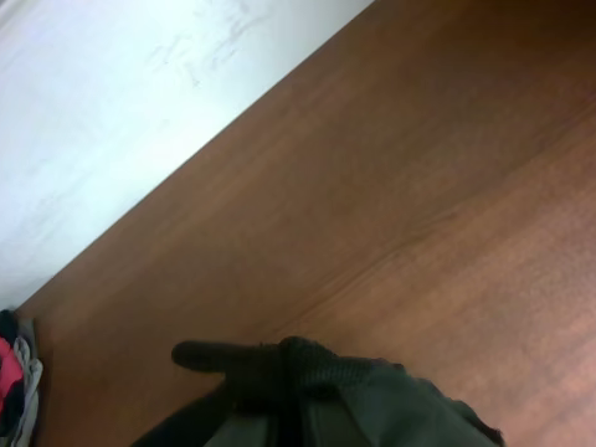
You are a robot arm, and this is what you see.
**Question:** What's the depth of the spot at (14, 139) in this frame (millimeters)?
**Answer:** About 608 millimeters

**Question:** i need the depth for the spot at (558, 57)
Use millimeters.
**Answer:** About 562 millimeters

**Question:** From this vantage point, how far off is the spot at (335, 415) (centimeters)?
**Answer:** About 6.3 centimeters

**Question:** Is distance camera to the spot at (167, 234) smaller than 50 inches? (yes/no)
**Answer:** Yes

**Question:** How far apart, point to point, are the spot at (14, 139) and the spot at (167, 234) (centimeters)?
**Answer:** About 28.5 centimeters

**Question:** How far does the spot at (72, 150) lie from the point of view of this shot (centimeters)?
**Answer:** About 66.9 centimeters

